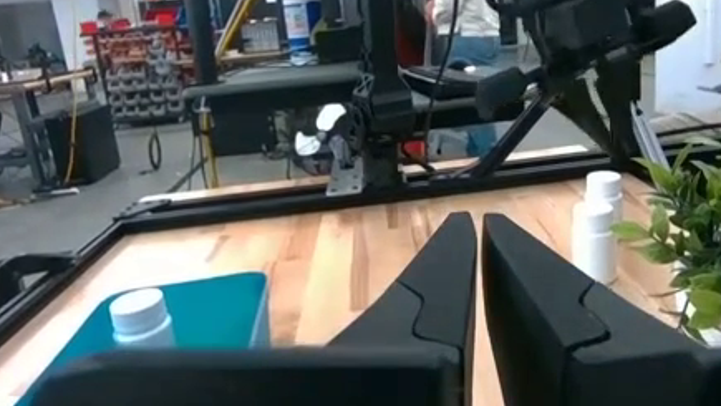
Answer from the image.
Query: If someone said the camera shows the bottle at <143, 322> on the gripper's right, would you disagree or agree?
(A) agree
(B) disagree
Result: B
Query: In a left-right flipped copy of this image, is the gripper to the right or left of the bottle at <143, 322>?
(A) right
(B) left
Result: B
